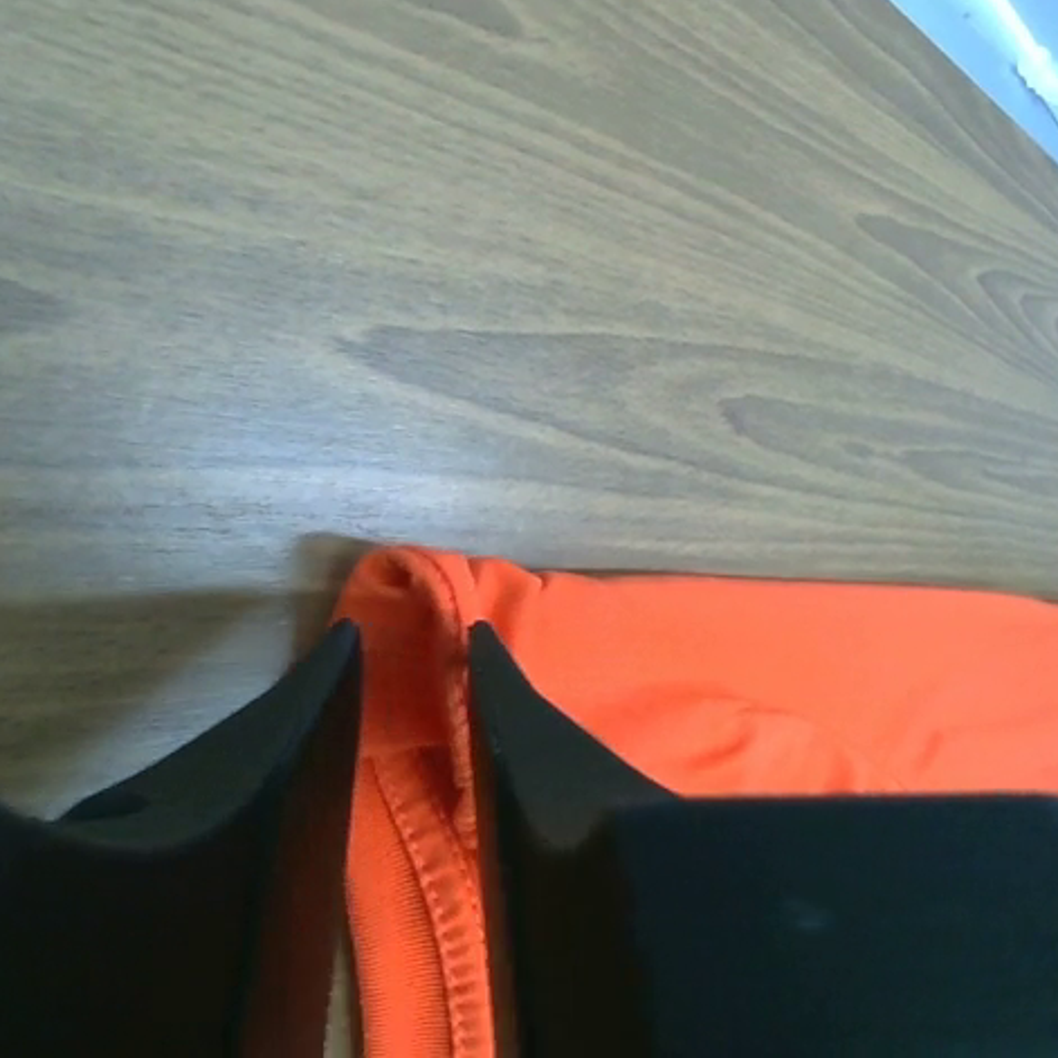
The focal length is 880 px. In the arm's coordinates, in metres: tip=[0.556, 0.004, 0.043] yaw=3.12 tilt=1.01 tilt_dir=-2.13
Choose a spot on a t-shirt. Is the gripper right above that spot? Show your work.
T-shirt: pixel (778, 677)
Where the gripper would land: (352, 613)
Error right in the image ≈ 0.150 m
Error up in the image ≈ -0.036 m
Image right, in the arm's axes = (cos(yaw), sin(yaw)) = (cos(3.12), sin(3.12)) = (-1.000, 0.022)
Image up, in the arm's axes = (-sin(yaw), cos(yaw)) = (-0.022, -1.000)
Move = error right × image right + error up × image up = 0.150 × (-1.000, 0.022) + (-0.036) × (-0.022, -1.000) = (-0.149, 0.039) m
Goal = tip + move = (0.556, 0.004) + (-0.149, 0.039) = (0.407, 0.043) m
Length of the move = √((-0.149)² + 0.039²) = 0.154 m
Lined up (within 0.02 m)? 0.154 ≥ 0.02, so no
